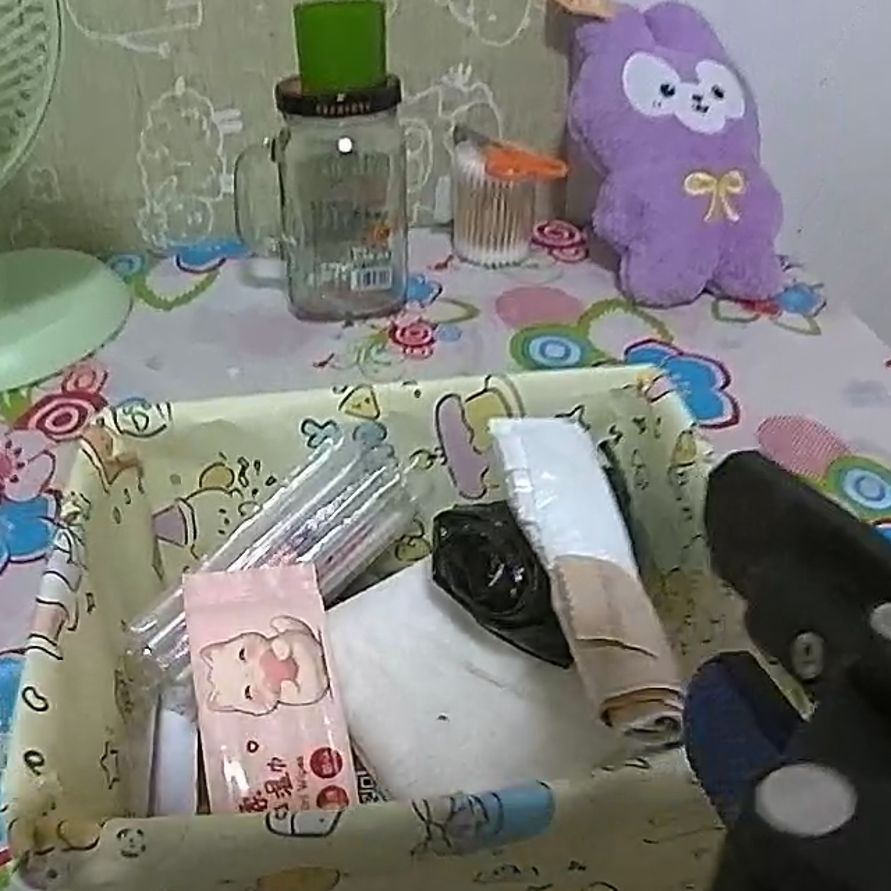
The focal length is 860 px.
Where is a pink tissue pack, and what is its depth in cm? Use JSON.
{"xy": [270, 706], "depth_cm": 22.0}
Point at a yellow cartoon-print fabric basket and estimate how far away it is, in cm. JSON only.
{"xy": [326, 880], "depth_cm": 16.4}
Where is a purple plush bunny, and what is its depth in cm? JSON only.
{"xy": [688, 156], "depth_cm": 49.2}
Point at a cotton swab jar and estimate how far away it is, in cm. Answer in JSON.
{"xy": [493, 212], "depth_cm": 54.9}
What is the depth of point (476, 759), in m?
0.21
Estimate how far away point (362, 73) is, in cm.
44.7
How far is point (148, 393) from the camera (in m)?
0.46
